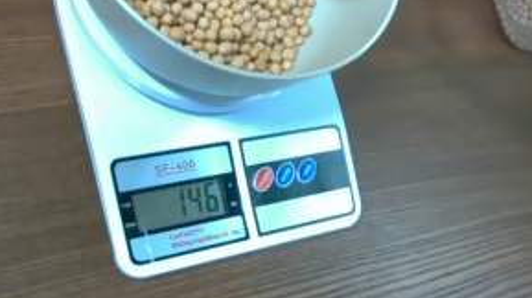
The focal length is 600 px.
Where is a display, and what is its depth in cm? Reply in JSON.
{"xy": [190, 203], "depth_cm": 31.8}
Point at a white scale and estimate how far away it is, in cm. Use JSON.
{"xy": [223, 171], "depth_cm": 32.7}
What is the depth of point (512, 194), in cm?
43.7
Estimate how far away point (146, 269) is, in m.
0.31
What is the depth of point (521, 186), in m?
0.44
